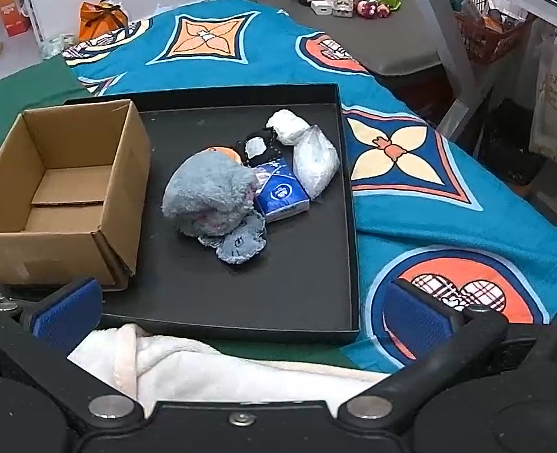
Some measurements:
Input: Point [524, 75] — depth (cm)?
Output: 85.0 centimetres
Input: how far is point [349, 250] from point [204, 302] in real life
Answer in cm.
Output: 15.4 centimetres
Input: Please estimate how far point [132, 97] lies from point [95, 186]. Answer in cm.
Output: 16.1 centimetres
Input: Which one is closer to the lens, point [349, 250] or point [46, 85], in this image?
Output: point [349, 250]
